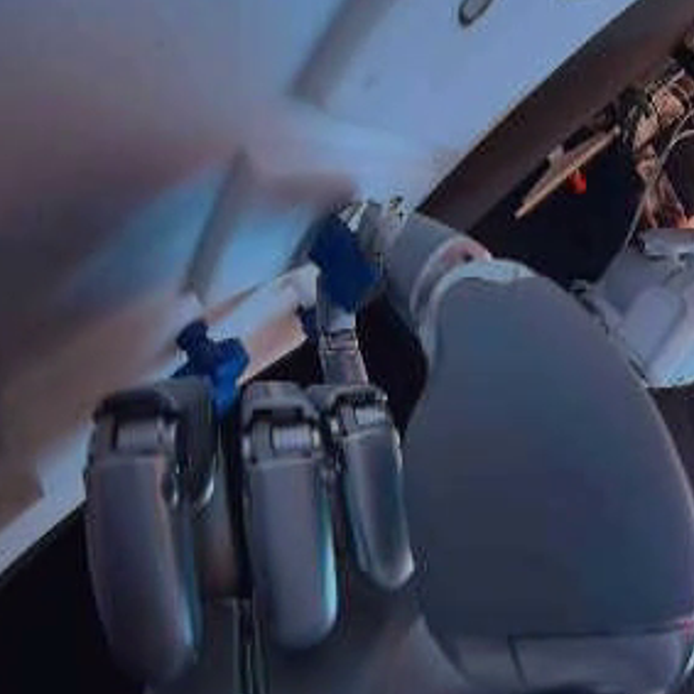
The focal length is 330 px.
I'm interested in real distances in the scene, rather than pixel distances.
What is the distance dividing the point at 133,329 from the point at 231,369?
0.242 ft

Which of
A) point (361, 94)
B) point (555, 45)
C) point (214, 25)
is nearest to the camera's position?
point (214, 25)

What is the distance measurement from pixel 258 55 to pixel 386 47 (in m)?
0.03

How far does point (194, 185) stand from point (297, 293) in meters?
0.13

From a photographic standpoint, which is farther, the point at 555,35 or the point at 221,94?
the point at 555,35

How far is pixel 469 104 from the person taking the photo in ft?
0.38

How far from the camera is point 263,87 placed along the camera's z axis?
0.06 m

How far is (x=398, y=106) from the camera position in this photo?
0.294 feet

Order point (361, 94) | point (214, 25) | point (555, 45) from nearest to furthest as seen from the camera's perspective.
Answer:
point (214, 25), point (361, 94), point (555, 45)

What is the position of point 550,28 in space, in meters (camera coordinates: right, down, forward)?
(0.075, -0.104, 0.090)

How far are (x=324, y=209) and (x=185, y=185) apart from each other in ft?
0.19

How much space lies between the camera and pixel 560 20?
0.290 ft

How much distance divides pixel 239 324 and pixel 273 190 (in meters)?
0.10

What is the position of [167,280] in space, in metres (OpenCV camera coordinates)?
(-0.057, -0.016, 0.097)

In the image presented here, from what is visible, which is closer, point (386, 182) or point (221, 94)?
point (221, 94)

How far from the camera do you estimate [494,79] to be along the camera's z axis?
108 mm

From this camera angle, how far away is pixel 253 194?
0.08 metres

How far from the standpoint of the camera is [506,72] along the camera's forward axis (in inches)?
4.20

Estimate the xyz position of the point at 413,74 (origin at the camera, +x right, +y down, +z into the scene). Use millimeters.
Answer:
(16, -61, 79)

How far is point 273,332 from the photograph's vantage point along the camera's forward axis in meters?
0.23

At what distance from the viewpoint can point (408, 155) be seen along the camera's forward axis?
0.423 feet

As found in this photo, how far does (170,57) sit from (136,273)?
0.05 meters
